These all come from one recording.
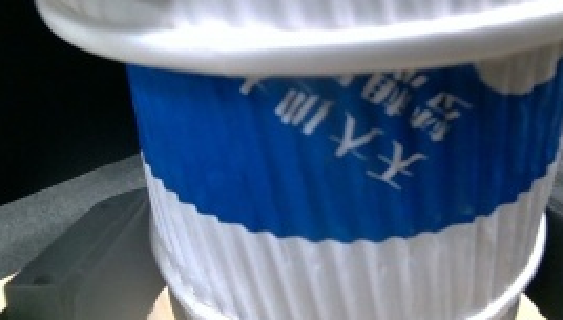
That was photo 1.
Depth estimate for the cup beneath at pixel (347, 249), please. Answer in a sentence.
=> It's 1.9 inches away.
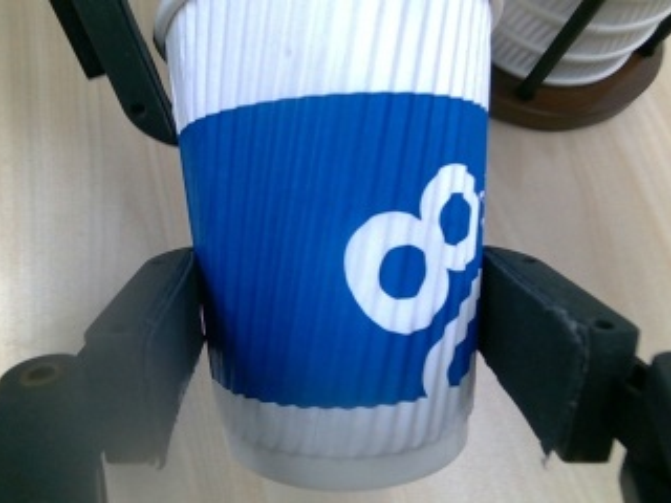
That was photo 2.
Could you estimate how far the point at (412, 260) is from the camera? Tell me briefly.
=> Approximately 2.8 inches.
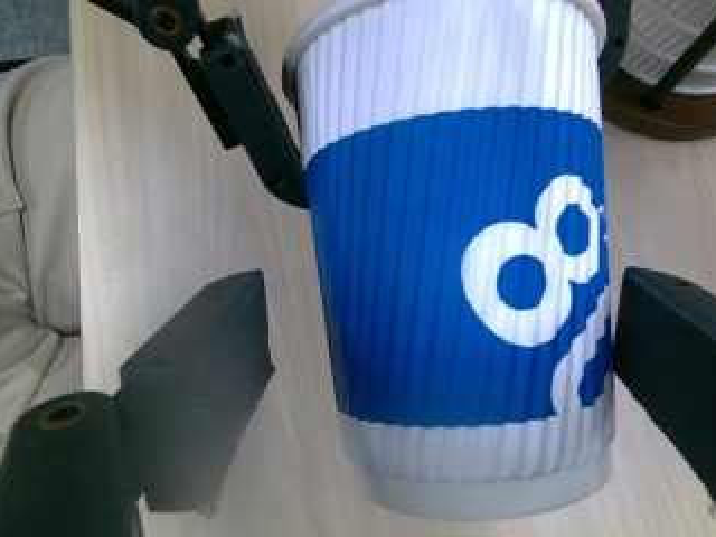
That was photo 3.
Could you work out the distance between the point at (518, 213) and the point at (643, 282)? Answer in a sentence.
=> It's about 1.2 inches.
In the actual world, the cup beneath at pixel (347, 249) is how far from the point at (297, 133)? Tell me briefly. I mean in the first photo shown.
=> Just about 0.6 inches.
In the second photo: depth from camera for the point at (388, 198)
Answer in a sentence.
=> It's about 2.7 inches away.
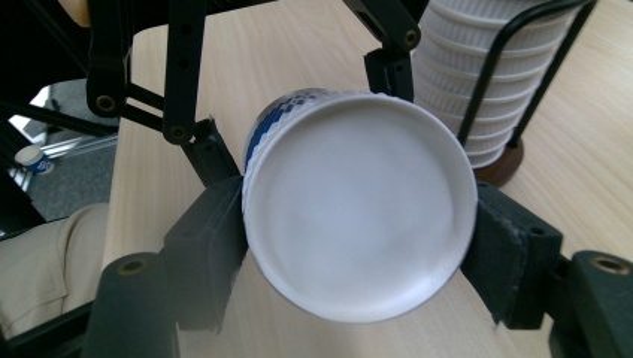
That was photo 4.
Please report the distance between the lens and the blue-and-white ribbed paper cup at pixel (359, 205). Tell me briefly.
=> 3.1 inches.
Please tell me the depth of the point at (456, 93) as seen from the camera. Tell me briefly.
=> 7.5 inches.
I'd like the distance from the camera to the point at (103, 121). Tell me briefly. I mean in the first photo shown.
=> 55.3 inches or so.
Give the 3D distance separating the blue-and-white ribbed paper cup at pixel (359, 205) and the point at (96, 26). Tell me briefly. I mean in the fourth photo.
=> Close to 3.4 inches.
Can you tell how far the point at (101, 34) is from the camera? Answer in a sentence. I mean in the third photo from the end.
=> It's 3.3 inches away.
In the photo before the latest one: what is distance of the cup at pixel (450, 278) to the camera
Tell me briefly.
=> About 3.1 inches.
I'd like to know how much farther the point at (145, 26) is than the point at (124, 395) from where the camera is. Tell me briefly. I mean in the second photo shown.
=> 6.4 inches behind.
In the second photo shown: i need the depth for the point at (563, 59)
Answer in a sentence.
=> Its depth is about 7.5 inches.
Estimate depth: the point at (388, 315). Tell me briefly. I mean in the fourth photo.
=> Around 3.2 inches.
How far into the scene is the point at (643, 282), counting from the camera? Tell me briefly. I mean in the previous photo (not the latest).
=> Depth: 3.3 inches.
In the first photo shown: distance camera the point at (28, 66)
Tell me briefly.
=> Roughly 47.6 inches from the viewpoint.
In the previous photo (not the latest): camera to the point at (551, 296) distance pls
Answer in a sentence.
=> I'd say 3.1 inches.
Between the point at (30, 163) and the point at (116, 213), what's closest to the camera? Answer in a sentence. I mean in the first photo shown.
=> The nearer one is the point at (116, 213).
